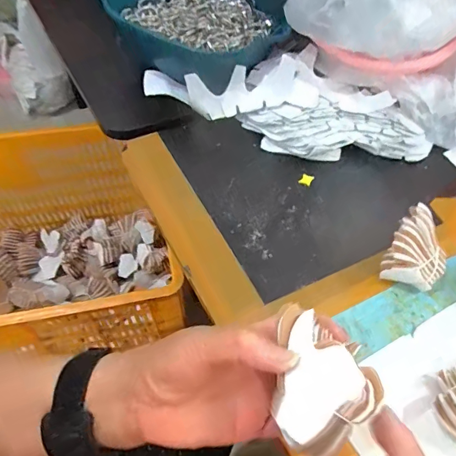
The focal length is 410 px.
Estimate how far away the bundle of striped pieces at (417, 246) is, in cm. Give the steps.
Opposite edges: (422, 203), (386, 280)
Actual span: about 8.7 cm
Span in pixels = sqrt((422 - 386)^2 + (280 - 203)^2) = 85 px
Distance from the camera = focal length * actual span / span in pixels = 410 * 8.7 / 85 = 42.0 cm
